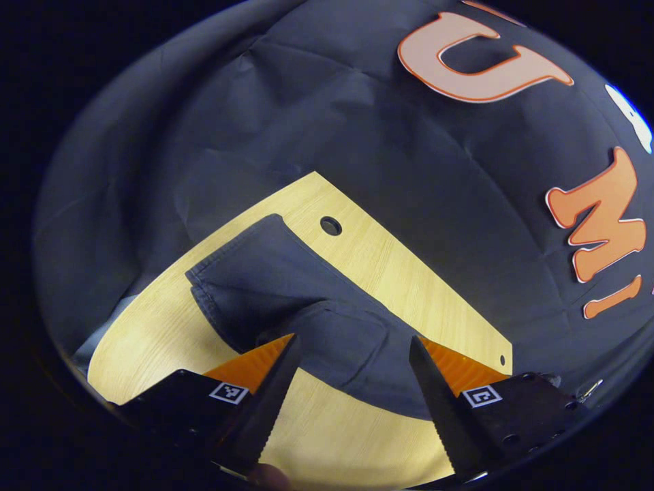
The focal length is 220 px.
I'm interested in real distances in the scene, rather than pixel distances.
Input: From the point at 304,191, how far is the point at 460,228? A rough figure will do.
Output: The 3D distance between the point at 304,191 and the point at 460,228 comes to 43 cm.
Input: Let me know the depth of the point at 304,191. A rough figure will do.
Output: The picture puts the point at 304,191 at a depth of 56 cm.
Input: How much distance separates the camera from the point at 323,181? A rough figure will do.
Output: The camera depth at the point at 323,181 is 64 cm.
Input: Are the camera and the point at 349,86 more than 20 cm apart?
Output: Yes
